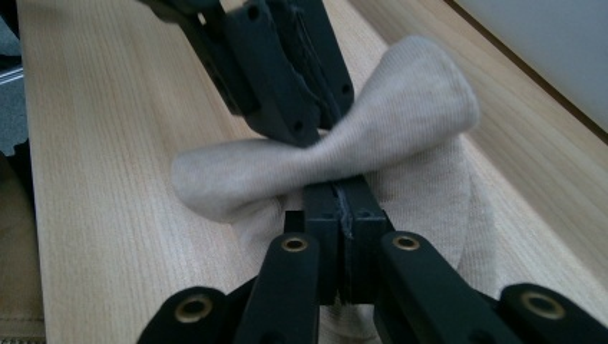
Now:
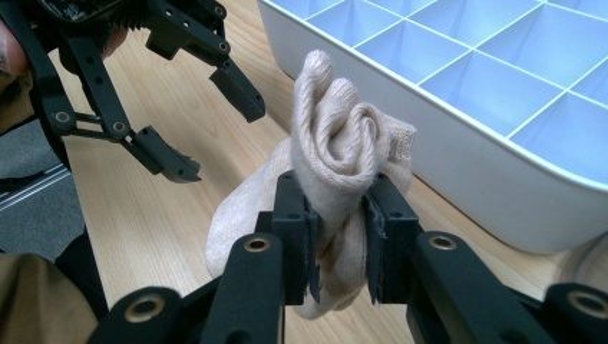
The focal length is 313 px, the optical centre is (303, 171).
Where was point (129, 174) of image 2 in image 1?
[105, 36]
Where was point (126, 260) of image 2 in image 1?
[80, 163]
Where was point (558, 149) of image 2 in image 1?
out of view
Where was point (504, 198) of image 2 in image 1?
out of view
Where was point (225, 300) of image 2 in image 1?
on the gripper
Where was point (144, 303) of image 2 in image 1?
on the gripper
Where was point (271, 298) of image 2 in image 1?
on the gripper
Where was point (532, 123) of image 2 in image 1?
out of view
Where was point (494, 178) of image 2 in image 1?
out of view
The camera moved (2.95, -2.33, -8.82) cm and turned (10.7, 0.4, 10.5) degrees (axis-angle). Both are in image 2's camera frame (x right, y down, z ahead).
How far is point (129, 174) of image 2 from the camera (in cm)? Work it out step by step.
Same point in image 1: (105, 36)
Lens distortion: small
Without the rotation = (105, 36) rotated by (-10.7, -0.4, -10.5) degrees = (97, 136)
Parallax in y = 136 - 174 = -38 px
Pixels from centre = 136 - 171 = -35 px
Depth = (focal length * move down - pixels from centre * move ahead) / parallax = (313 * (-2.33) - (-35) * (-8.82)) / (-38) = (-729.29 - 308.7) / (-38) = -1037.99 / (-38) = 27.3 cm
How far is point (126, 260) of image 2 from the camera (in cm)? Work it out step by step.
Same point in image 1: (80, 163)
Lens distortion: small
Without the rotation = (80, 163) rotated by (-10.7, -0.4, -10.5) degrees = (79, 264)
Parallax in x = 79 - 126 = -47 px
Pixels from centre = 79 - 303 = -224 px
Depth = (focal length * move right - pixels from centre * move ahead) / parallax = (313 * 2.95 - (-224) * (-8.82)) / (-47) = (923.35 - 1975.68) / (-47) = -1052.33 / (-47) = 22.4 cm
